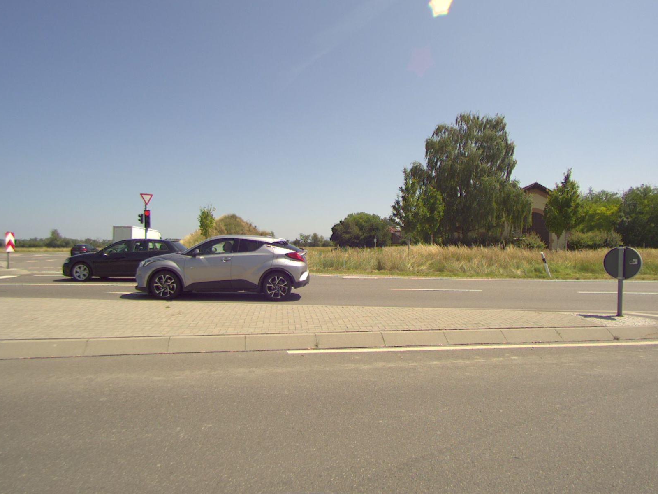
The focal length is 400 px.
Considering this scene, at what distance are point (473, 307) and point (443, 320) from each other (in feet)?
5.11

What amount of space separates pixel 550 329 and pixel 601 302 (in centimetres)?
455

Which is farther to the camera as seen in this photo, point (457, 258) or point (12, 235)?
point (457, 258)

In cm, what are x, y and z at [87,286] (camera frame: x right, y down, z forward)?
(-652, 103, 1068)

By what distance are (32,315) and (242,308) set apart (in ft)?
10.4

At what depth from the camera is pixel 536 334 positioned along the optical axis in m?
6.53

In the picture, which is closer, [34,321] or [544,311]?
[34,321]

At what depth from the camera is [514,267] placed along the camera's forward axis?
21.1 m

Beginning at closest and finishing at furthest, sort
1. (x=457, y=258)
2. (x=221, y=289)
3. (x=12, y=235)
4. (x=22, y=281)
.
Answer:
(x=221, y=289)
(x=22, y=281)
(x=12, y=235)
(x=457, y=258)

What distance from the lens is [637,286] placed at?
1368 centimetres

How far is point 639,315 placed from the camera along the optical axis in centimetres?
772

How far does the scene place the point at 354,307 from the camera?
7.36 metres

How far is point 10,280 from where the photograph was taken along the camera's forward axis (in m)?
11.8

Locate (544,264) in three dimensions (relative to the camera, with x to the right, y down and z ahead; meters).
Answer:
(9.41, 0.72, 18.11)

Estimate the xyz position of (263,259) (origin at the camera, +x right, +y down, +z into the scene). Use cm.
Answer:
(-157, 28, 956)

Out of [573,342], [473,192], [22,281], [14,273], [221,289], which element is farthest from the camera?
[473,192]

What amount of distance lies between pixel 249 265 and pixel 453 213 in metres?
39.0

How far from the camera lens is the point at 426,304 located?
27.7 feet

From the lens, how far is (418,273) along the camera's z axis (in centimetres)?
1798

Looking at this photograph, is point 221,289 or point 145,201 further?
point 145,201

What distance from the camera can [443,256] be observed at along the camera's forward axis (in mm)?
22174

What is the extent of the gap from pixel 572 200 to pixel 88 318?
88.0ft

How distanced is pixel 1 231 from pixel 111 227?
42.3m
